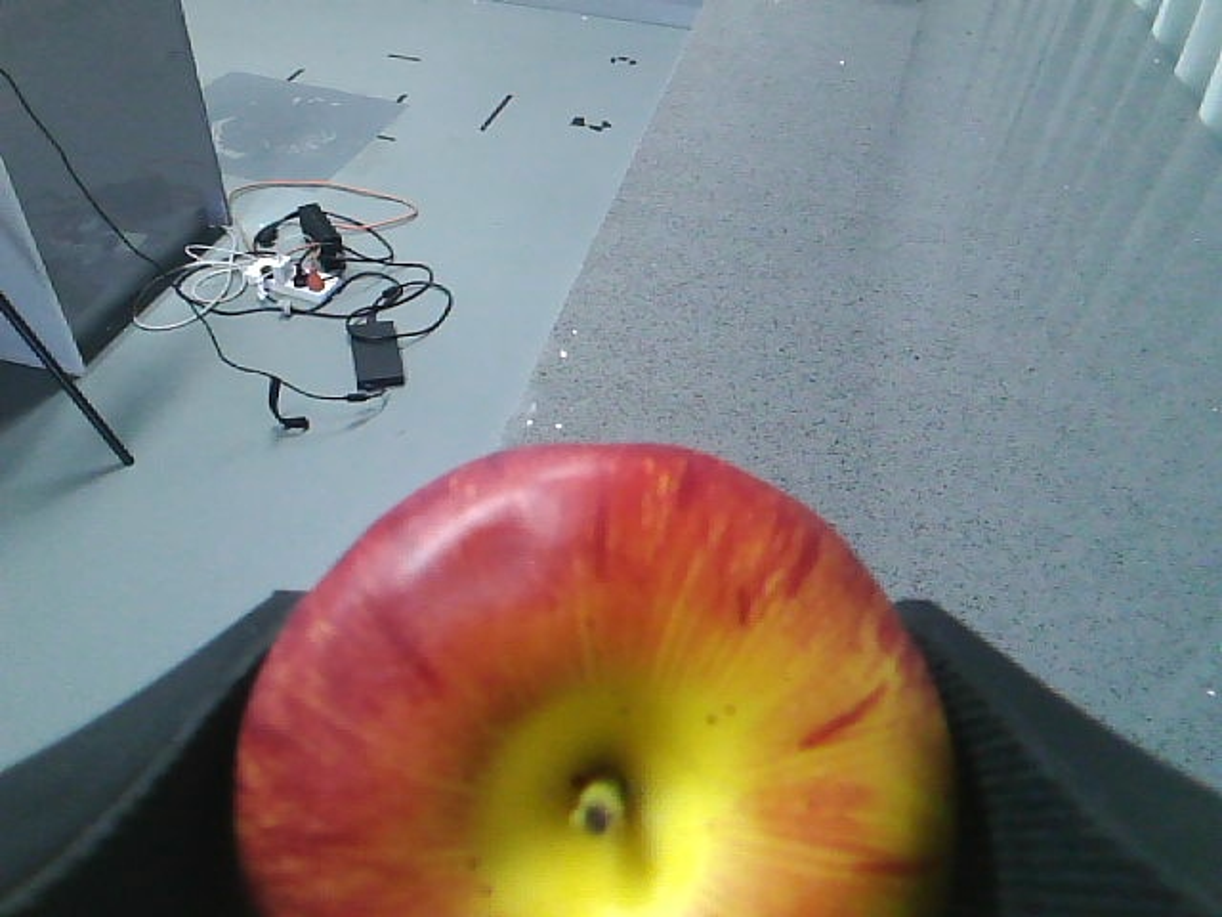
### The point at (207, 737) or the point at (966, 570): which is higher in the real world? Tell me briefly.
It's the point at (207, 737).

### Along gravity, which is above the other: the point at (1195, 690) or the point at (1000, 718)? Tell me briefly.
The point at (1000, 718) is higher.

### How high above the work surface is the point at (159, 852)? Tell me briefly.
Its height is 39.3 cm.

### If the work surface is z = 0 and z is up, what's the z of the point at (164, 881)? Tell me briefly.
It's 39.0 cm up.

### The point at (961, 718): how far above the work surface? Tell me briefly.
It's 39.3 cm up.

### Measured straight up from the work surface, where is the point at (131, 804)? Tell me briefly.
Its height is 40.0 cm.

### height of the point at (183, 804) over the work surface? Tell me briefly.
Its height is 39.2 cm.

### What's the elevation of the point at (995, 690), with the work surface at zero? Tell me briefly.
Its height is 39.5 cm.

